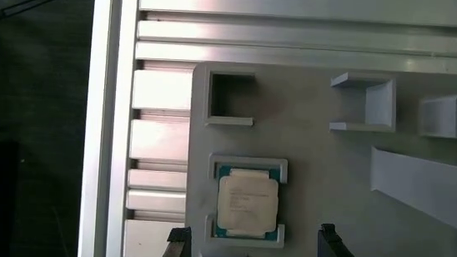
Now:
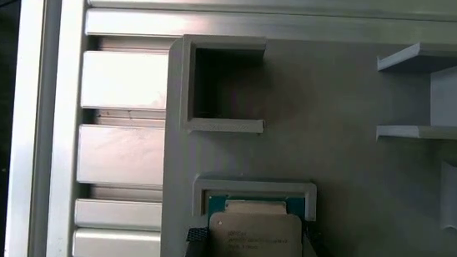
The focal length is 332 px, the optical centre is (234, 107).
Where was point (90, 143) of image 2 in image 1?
[138, 132]
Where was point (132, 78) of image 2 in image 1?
[167, 88]
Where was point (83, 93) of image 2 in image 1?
[134, 99]
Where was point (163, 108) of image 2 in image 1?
[187, 109]
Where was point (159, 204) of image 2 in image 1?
[185, 173]
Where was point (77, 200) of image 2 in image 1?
[129, 170]
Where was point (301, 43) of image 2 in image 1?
[280, 67]
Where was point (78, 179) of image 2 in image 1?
[130, 156]
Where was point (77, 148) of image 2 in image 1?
[129, 136]
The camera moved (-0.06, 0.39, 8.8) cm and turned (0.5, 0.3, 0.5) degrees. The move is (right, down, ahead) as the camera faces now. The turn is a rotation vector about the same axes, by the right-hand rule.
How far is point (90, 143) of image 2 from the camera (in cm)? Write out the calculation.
Same point in image 1: (138, 132)
Lens distortion: small
With the camera's turn undone = (138, 132) rotated by (-0.5, -0.3, -0.5) degrees = (136, 136)
Disparity in x = 136 − 90 = 46 px
Pixels from centre = 136 − 234 = -98 px
Depth = (focal length × move right − pixels from centre × move ahead) ÷ disparity = (332 × (-0.06) − (-98) × 8.8) ÷ 46 = (-19.92 − (-862.4)) ÷ 46 = 842.48 ÷ 46 = 18.3 cm
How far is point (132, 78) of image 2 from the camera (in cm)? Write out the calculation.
Same point in image 1: (167, 88)
Lens distortion: small
With the camera's turn undone = (167, 88) rotated by (-0.5, -0.3, -0.5) degrees = (165, 91)
Disparity in x = 165 − 132 = 33 px
Pixels from centre = 165 − 234 = -69 px
Depth = (focal length × move right − pixels from centre × move ahead) ÷ disparity = (332 × (-0.06) − (-69) × 8.8) ÷ 33 = (-19.92 − (-607.2)) ÷ 33 = 587.28 ÷ 33 = 17.8 cm
